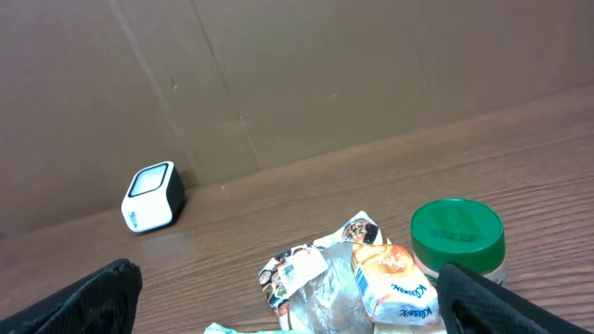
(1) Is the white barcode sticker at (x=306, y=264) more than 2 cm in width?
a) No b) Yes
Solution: b
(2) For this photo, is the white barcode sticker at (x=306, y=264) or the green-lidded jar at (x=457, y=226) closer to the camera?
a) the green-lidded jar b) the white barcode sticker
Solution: a
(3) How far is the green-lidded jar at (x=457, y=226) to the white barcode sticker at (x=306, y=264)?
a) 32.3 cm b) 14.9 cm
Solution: b
